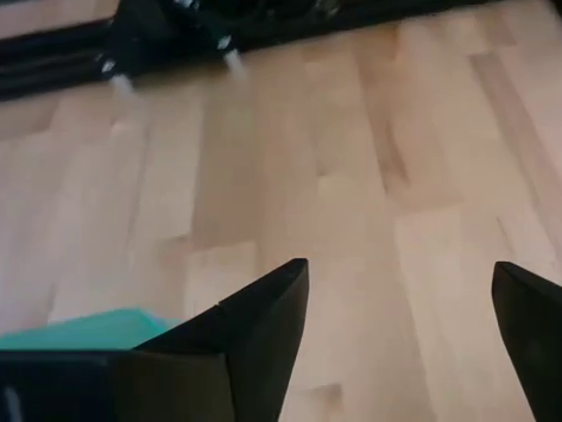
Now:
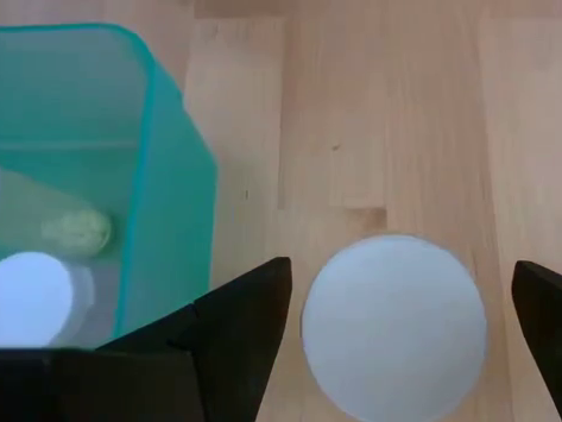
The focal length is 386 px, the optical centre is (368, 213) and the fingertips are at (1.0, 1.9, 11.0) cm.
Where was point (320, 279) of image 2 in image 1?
out of view
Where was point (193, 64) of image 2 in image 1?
[190, 286]
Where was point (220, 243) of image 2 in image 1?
out of view
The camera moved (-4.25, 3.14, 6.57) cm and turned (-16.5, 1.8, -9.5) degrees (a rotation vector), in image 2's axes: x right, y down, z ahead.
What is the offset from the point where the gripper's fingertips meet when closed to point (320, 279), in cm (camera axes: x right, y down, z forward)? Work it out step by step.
Match in image 1: out of view, so can't triangulate
Estimated depth ≈ 9.8 cm
Right of the camera = (x - centre x) · depth / focal length = (320 - 368) · 9.8 / 386 = -1.2 cm
Down from the camera = (y - centre y) · depth / focal length = (279 - 213) · 9.8 / 386 = 1.7 cm
Offset = (right, down, depth) - fingertips = (-1.2, 1.7, 9.8) - (1.0, 1.9, 11.0) = (-2.2, -0.2, -1.2) cm
If I closed now, would that point be between the fingertips? maybe
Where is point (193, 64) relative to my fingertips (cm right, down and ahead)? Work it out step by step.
Match in image 1: (190, 286)
Lens distortion: small
Without the rotation = (190, 286) rotated by (16.5, -1.8, 9.5) degrees = (175, 143)
Disparity in y = 143 - 64 = 79 px
Pixels from centre = 143 - 213 = -70 px
Depth = (focal length · move down - pixels from centre · move ahead) / disparity = (386 · 3.14 - (-70) · 6.57) / 79 = (1212.04 - (-459.9)) / 79 = 1671.94 / 79 = 21.2 cm
Right of the camera = (x - centre x) · depth / focal length = (193 - 368) · 21.2 / 386 = -9.6 cm
Down from the camera = (y - centre y) · depth / focal length = (64 - 213) · 21.2 / 386 = -8.2 cm
Offset = (right, down, depth) - fingertips = (-9.6, -8.2, 21.2) - (1.0, 1.9, 11.0) = (-10.6, -10.1, 10.2) cm
If I closed now, would that point be between the fingertips? no
